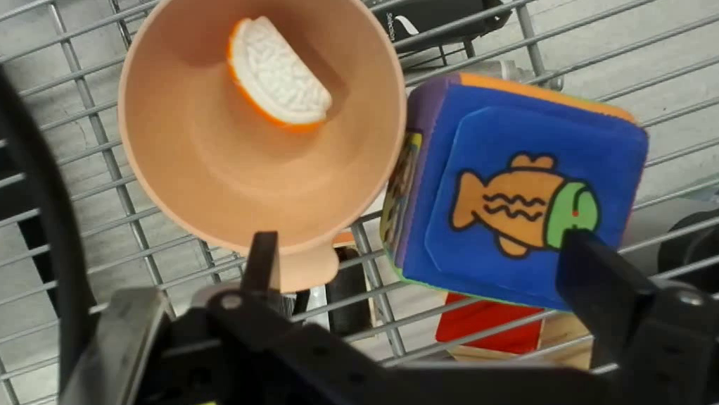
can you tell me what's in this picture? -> a robot gripper is over a wire rack holding a peach-colored bowl with a toy orange slice in it, next to a soft blue cube with a fish on it.
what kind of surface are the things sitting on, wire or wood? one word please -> wire
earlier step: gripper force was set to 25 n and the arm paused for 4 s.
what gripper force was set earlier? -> the gripper force was set to 25 n.
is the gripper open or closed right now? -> the gripper is open.
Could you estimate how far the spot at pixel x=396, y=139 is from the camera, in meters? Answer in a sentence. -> That's 0.218m.
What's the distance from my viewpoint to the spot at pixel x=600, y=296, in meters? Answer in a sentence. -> That's 0.142m.
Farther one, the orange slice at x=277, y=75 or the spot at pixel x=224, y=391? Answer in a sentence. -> The orange slice at x=277, y=75 is more distant.
